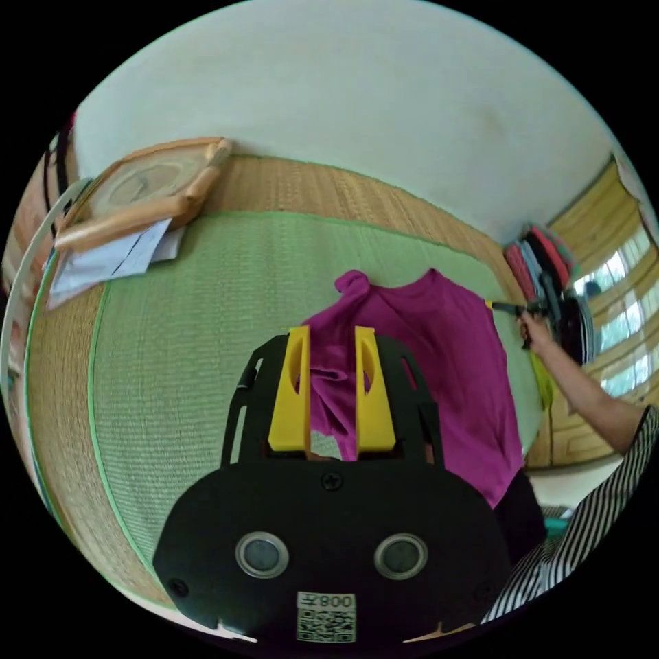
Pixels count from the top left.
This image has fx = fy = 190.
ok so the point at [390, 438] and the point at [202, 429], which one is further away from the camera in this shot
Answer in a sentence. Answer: Between the point at [390, 438] and the point at [202, 429], the one lying at greater depth is the point at [202, 429].
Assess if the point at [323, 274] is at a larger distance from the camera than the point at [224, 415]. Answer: Yes
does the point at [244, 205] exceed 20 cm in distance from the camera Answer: Yes
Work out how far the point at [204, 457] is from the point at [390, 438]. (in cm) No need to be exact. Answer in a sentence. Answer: The point at [390, 438] lies at a distance from the point at [204, 457] of about 23 cm.
